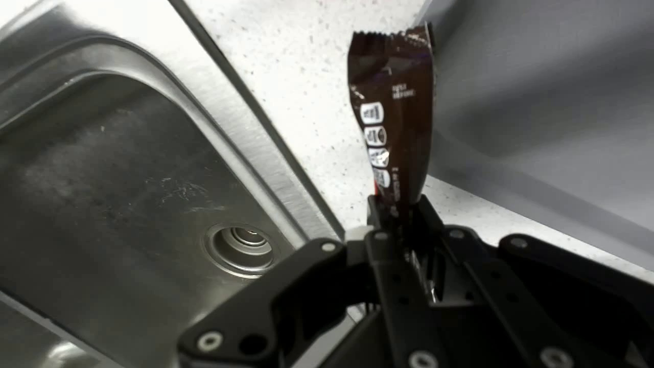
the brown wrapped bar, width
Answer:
26 millimeters, roughly.
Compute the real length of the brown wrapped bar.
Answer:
Maybe 64 millimeters.
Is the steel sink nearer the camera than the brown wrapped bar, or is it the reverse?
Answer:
The brown wrapped bar is in front.
